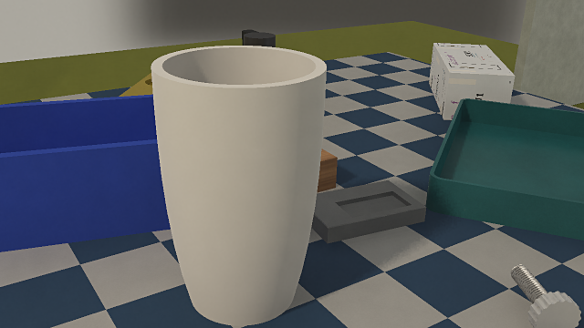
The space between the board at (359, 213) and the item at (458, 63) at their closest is 20 centimeters.
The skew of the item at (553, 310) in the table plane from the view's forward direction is 7 deg.
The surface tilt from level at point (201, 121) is 90 deg.
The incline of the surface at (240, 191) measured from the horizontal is 88 deg.
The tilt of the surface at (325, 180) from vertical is 0 deg.
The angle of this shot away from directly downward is 67 deg.
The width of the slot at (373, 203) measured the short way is 2 centimeters.
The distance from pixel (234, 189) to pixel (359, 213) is 16 centimeters.
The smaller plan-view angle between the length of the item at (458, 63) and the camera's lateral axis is 84 deg.
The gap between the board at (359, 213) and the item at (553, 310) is 8 centimeters.
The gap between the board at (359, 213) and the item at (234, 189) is 4 centimeters.
